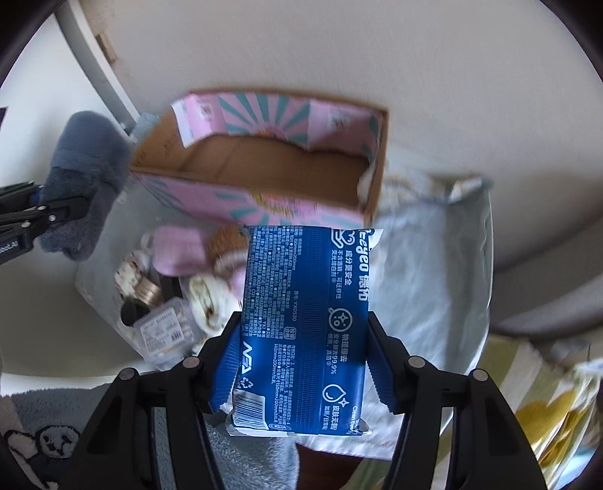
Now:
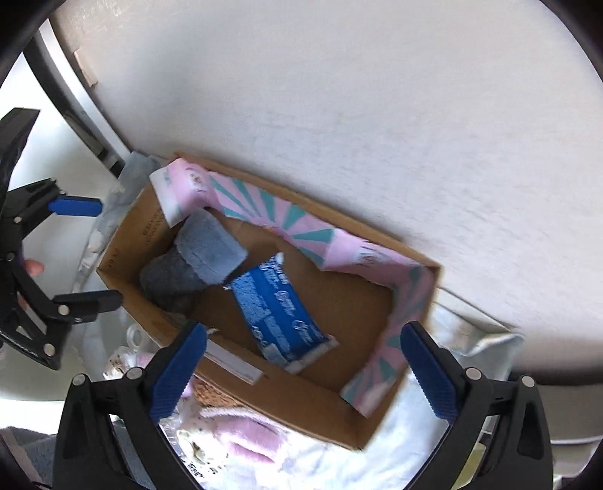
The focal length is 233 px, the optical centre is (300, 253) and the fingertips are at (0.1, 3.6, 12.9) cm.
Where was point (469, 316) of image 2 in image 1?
[438, 172]
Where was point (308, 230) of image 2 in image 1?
[293, 115]
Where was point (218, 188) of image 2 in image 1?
[224, 106]
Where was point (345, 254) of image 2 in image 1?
[321, 125]
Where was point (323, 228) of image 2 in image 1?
[303, 105]
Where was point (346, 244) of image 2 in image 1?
[319, 114]
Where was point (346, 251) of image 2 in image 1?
[321, 121]
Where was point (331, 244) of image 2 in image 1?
[309, 117]
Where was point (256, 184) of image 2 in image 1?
[253, 92]
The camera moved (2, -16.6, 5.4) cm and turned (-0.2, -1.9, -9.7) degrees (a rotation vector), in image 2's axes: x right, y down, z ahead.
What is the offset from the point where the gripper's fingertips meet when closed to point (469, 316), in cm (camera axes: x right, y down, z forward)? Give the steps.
In image 1: (438, 172)
Lens distortion: too large to triangulate
Depth by eye ≈ 23.0 cm
Right of the camera ≈ 21.6 cm
Down from the camera ≈ 8.0 cm
Offset = (right, down, depth) - fingertips = (21.6, 8.0, 23.0) - (0.1, 3.6, 12.9) = (21.5, 4.4, 10.1) cm
Between the fingers? no
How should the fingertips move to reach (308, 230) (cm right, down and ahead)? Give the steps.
In image 1: (293, 115)
Lens distortion: too large to triangulate
Depth by eye ≈ 21.9 cm
Right of the camera = (x - centre x) × depth / focal length = (308 - 300) × 21.9 / 233 = 0.8 cm
Down from the camera = (y - centre y) × depth / focal length = (230 - 253) × 21.9 / 233 = -2.2 cm
Offset = (right, down, depth) - fingertips = (0.8, -2.2, 21.9) - (0.1, 3.6, 12.9) = (0.7, -5.8, 9.0) cm
Between the fingers? no
